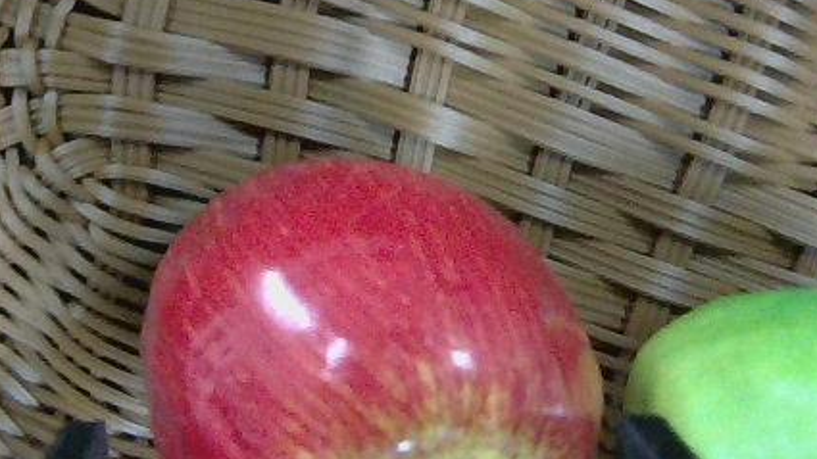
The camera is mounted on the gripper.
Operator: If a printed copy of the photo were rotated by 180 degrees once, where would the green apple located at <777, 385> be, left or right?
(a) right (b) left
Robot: b
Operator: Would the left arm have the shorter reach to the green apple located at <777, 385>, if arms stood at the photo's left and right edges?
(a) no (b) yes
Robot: a
